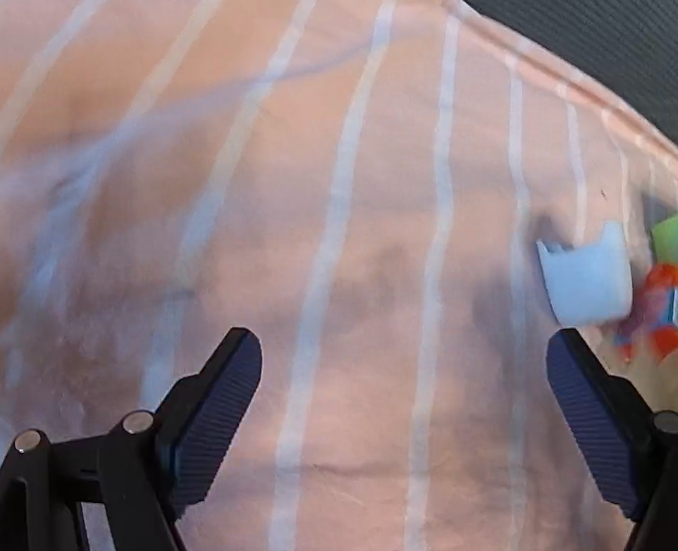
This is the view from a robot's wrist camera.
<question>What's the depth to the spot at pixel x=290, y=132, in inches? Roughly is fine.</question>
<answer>Maybe 8 in.</answer>
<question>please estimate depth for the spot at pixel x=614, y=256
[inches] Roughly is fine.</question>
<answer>Looks like 8 in.</answer>
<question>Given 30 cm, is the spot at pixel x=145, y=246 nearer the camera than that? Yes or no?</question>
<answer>yes</answer>
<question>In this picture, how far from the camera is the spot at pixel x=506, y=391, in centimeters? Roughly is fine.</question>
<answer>That's 19 cm.</answer>
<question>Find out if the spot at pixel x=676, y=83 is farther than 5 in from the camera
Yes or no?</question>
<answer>yes</answer>
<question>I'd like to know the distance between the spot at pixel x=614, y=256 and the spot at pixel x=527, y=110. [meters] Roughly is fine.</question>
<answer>Best guess: 0.13 m.</answer>
